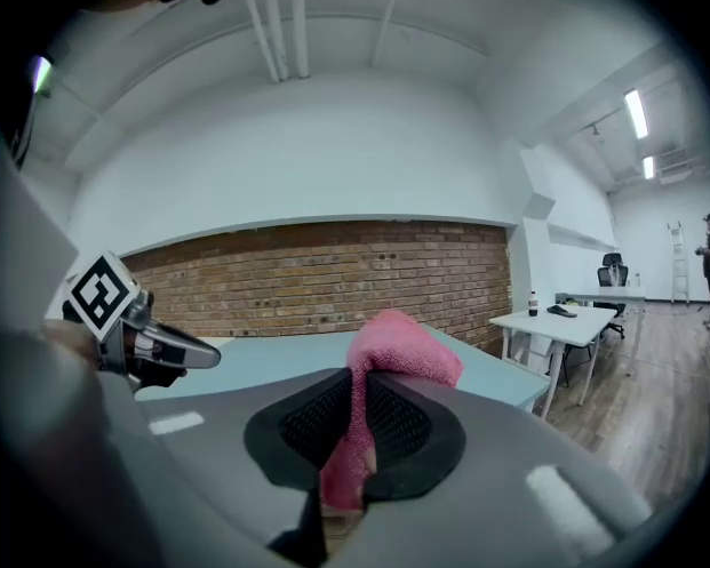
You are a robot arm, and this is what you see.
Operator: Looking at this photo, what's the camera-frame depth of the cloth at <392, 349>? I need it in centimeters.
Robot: 9.5
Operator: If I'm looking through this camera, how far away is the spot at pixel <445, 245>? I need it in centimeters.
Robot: 107.8
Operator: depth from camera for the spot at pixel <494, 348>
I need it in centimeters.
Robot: 109.7
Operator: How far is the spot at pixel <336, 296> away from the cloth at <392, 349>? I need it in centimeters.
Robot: 93.1
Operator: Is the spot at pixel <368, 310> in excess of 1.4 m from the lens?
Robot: Nope
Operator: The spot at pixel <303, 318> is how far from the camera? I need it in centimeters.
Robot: 99.7
